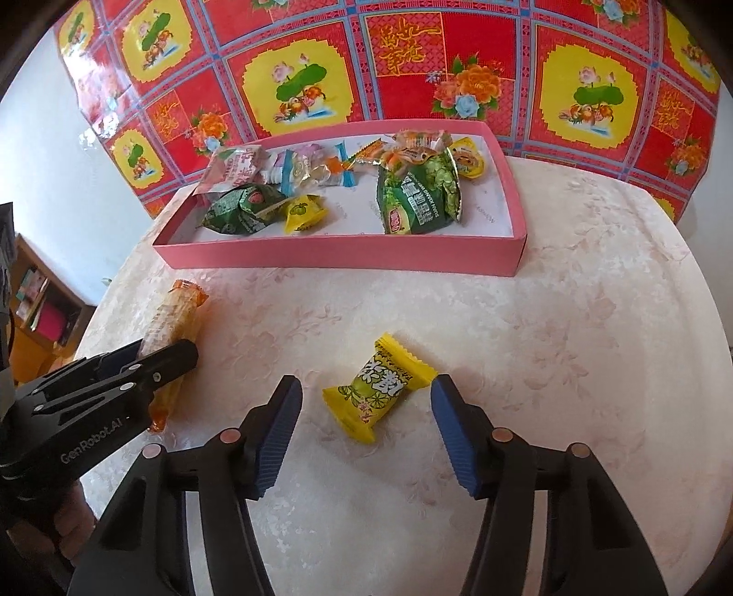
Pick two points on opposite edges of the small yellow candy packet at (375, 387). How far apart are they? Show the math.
True span ≈ 4.4 cm
Edge pixels: (340, 424), (409, 353)
Span in the image = √((409 - 340)² + (424 - 353)²) = 99 px
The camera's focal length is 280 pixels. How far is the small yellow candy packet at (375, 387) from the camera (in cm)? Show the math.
Distance from the camera = focal length · true span / span in the image = 280 · 4.4 / 99 = 12.4 cm
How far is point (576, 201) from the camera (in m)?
0.178
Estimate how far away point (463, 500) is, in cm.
9.5
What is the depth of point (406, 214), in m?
0.167
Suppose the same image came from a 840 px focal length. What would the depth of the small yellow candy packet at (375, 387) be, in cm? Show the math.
Distance from the camera = focal length · true span / span in the image = 840 · 4.4 / 99 = 37.3 cm
